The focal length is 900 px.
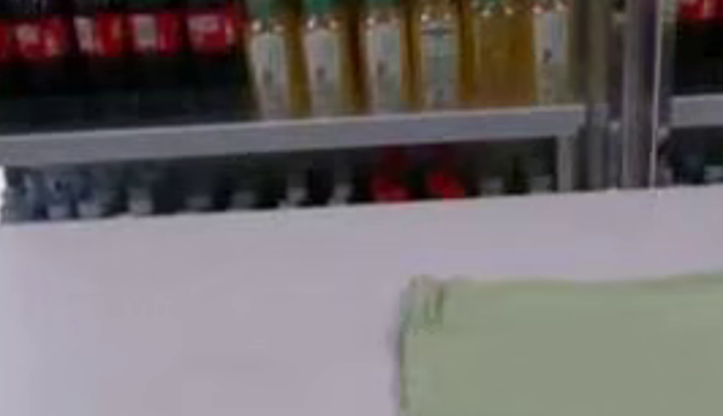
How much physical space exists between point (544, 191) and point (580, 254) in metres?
0.759

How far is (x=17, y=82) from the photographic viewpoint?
1.211 m

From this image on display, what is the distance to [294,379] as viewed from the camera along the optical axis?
0.471 meters

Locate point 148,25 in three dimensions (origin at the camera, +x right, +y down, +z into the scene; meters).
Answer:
(-0.263, -0.224, 1.173)

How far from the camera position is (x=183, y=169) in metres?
1.446

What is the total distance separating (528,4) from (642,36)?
7.14 inches

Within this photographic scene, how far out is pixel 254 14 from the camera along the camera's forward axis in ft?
3.858

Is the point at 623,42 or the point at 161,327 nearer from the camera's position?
the point at 161,327

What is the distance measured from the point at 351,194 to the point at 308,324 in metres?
0.824

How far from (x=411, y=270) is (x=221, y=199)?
851 mm

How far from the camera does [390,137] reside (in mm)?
1186

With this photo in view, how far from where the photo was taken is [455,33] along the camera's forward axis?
45.90 inches

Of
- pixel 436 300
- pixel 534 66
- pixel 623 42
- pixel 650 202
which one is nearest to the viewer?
pixel 436 300

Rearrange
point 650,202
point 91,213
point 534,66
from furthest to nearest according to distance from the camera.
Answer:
point 91,213 > point 534,66 > point 650,202

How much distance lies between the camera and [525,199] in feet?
2.186

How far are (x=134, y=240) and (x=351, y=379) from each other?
0.825ft

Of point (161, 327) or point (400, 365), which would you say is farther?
point (161, 327)

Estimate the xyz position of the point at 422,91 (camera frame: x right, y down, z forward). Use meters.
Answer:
(0.083, -0.151, 1.190)

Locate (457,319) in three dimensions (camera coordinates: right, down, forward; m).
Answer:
(0.056, 0.065, 0.510)

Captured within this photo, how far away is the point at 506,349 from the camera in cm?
47.7

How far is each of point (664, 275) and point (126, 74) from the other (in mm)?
849

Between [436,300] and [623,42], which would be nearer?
[436,300]

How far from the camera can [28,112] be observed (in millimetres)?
1221
